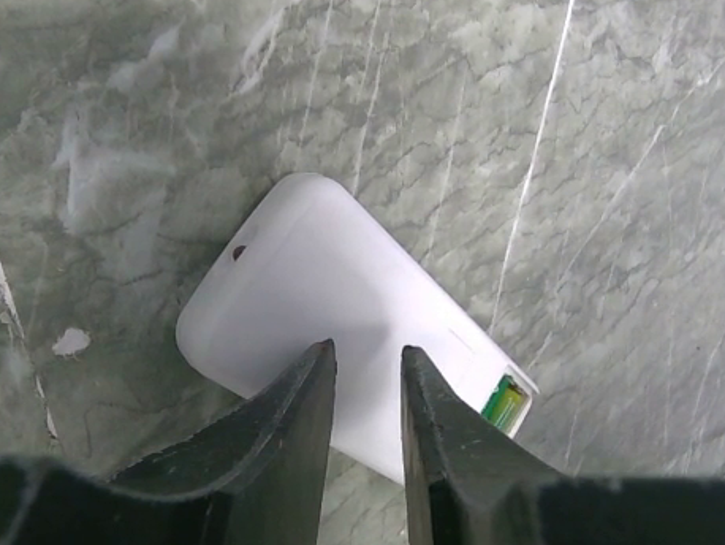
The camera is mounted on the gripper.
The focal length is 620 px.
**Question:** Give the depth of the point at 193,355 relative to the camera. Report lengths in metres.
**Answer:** 0.141 metres

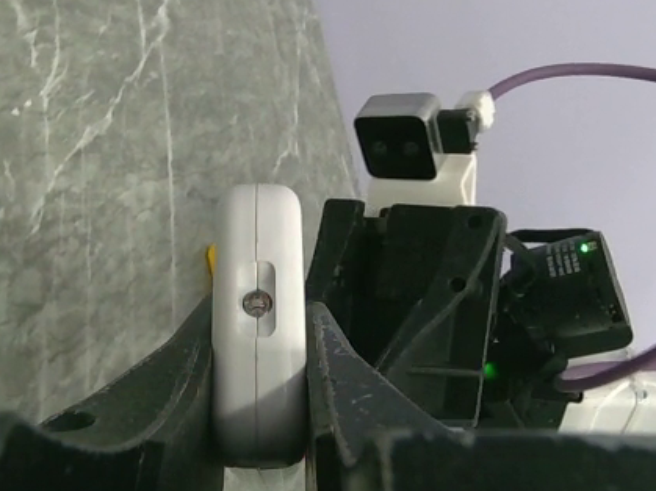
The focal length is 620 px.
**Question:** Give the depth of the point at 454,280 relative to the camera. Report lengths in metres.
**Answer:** 0.275 metres

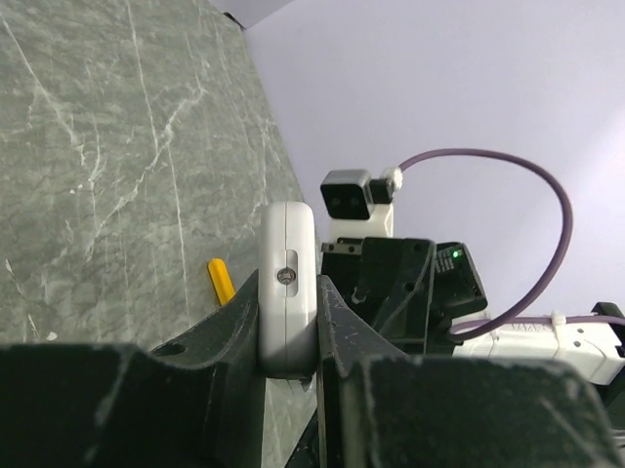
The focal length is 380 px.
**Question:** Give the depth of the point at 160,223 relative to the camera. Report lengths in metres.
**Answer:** 0.401 metres

